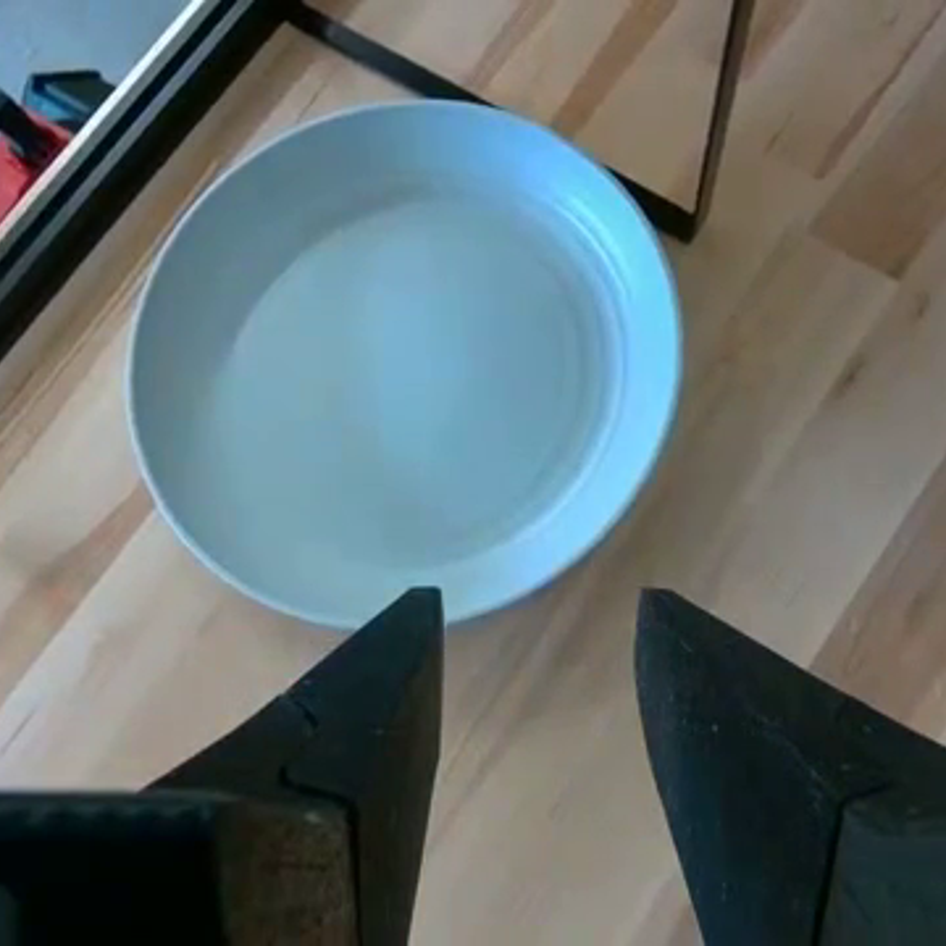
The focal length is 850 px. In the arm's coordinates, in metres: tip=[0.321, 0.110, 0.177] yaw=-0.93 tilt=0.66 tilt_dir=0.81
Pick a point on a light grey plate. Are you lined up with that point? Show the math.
Light grey plate: at (403, 356)
Where the gripper would land if it went straight down: (578, 697)
Offset right in the picture ≈ -0.060 m
Offset up in the picture ≈ 0.125 m
Picture right, in the arm's axes = (cos(yaw), sin(yaw)) = (cos(-0.93), sin(-0.93)) = (0.598, -0.802)
Picture up, in the arm's axes = (-sin(yaw), cos(yaw)) = (0.802, 0.598)
Move = offset right × picture right + offset up × picture up = -0.060 × (0.598, -0.802) + 0.125 × (0.802, 0.598) = (0.064, 0.123) m
Goal = tip + move = (0.321, 0.110) + (0.064, 0.123) = (0.385, 0.233) m
Distance to move = √(0.064² + 0.123²) = 0.139 m
Lined up (within 0.02 m)? 0.139 ≥ 0.02, so no
